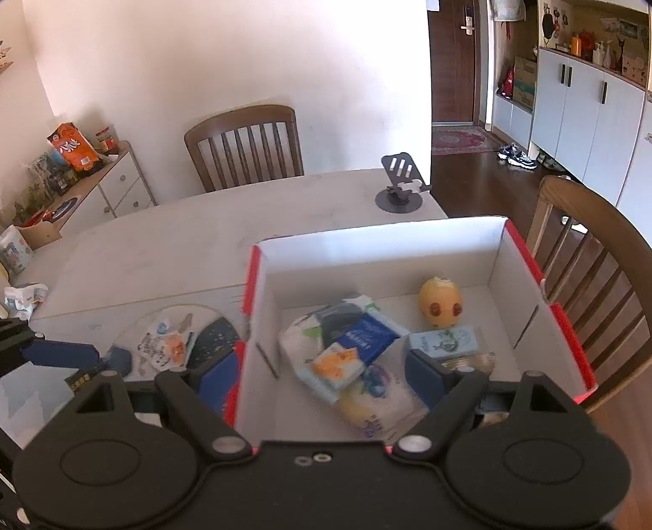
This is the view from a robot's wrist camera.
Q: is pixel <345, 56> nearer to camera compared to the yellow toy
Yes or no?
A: No.
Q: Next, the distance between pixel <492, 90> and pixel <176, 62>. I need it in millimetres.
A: 2627 mm.
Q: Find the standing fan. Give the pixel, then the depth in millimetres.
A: Not visible.
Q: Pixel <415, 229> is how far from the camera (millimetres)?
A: 318 mm.
